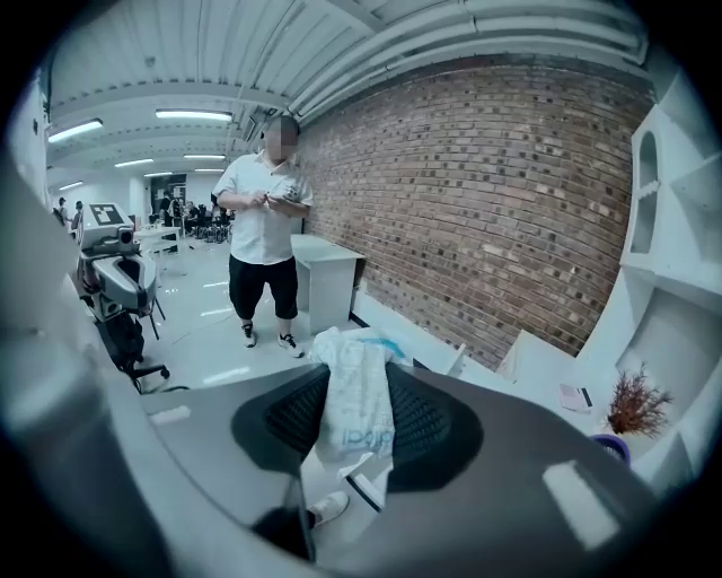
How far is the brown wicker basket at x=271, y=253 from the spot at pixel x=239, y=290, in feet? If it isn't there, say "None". None
Depth of the spot at pixel x=230, y=146 from the viewer, in feet? The spot at pixel x=230, y=146 lies at roughly 12.4 ft from the camera.
Of the spot at pixel x=337, y=210 and the spot at pixel x=346, y=274, which has the smaller depth? Of the spot at pixel x=337, y=210 and the spot at pixel x=346, y=274, the lower depth value goes to the spot at pixel x=346, y=274.
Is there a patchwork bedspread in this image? No.
